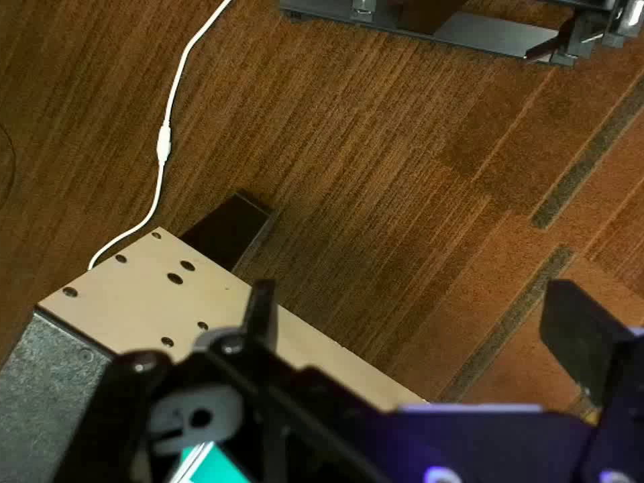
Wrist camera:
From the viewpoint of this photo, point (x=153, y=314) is 0.513 metres away.
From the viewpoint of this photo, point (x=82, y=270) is 1.385 metres away.
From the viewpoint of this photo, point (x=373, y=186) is 1.279 metres away.
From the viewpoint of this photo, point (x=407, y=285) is 1.347 metres away.
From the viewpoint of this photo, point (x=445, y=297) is 1.353 metres away.
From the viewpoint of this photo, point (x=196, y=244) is 0.837 metres away.
